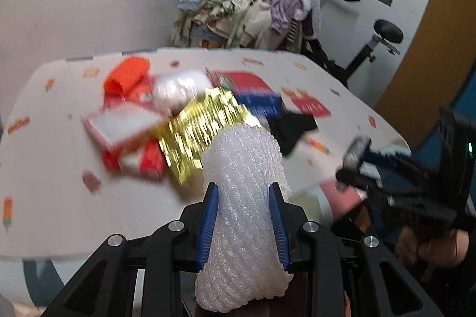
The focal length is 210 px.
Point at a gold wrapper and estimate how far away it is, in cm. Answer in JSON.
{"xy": [188, 133], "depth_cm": 25.6}
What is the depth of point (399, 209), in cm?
12.6
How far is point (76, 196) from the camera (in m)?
0.193
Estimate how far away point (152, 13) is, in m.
0.957
